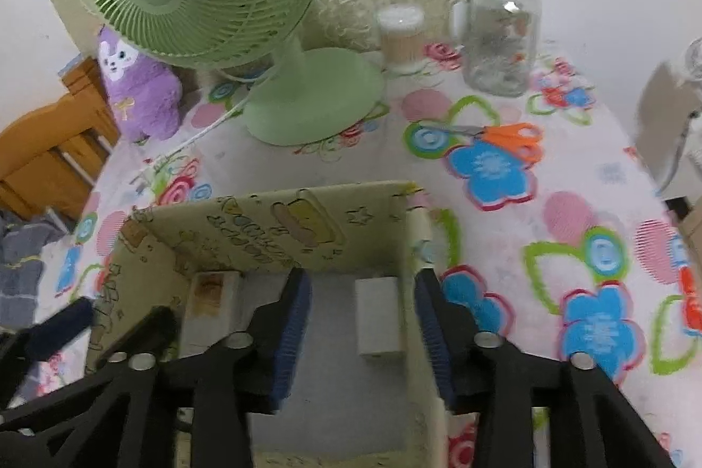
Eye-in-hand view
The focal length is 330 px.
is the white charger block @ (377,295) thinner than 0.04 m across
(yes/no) yes
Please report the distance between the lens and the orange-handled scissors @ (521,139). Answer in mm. 291 mm
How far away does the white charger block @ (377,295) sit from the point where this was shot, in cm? 18.4 cm
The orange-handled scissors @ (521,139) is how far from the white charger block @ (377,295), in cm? 21.4 cm
